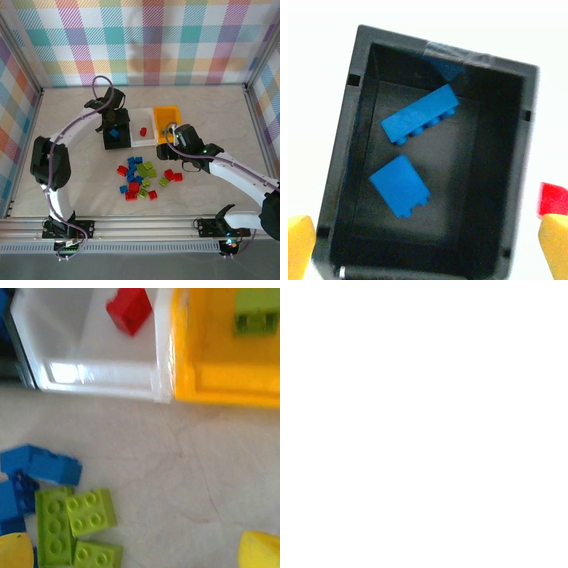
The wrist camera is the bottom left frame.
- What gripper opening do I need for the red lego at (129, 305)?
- Maybe 3.6 cm.
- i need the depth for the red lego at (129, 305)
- The depth is 22.9 cm.
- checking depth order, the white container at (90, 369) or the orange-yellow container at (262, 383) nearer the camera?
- The orange-yellow container is the nearer one.
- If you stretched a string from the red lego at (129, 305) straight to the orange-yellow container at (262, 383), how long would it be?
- Roughly 12.4 cm.
